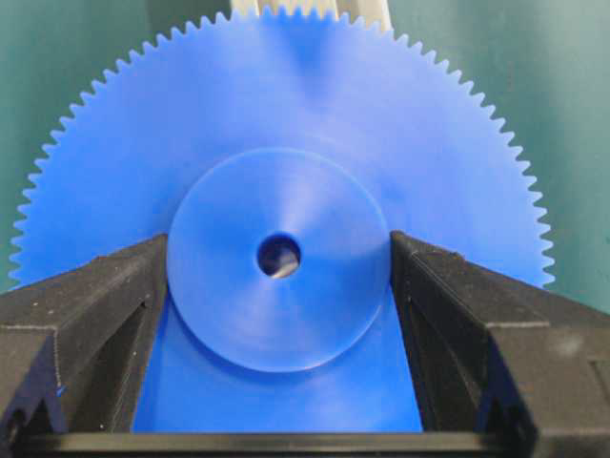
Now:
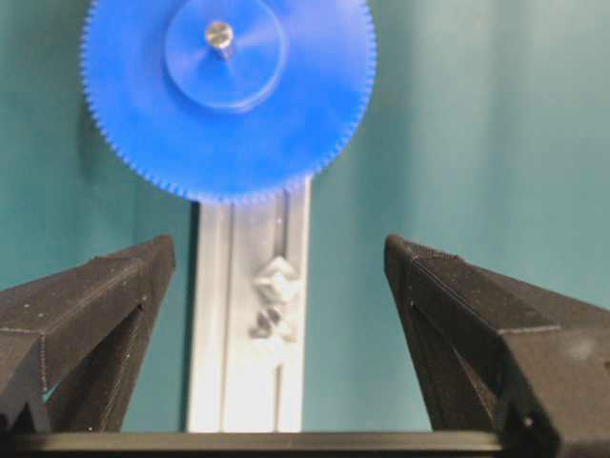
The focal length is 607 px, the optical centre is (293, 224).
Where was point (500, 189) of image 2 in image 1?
out of view
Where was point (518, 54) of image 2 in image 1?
out of view
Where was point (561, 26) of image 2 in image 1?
out of view
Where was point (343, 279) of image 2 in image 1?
out of view
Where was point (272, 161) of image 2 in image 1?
hidden
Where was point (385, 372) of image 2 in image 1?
out of view
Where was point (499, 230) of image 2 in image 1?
out of view
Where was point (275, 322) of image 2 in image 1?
out of view
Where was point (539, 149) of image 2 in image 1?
out of view
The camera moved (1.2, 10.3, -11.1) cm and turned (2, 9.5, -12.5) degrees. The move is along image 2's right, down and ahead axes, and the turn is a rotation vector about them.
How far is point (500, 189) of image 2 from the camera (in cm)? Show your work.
In image 1: out of view, so can't triangulate
Estimated depth ≈ 37.0 cm
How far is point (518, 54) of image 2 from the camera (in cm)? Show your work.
In image 1: out of view, so can't triangulate
Estimated depth ≈ 37.8 cm
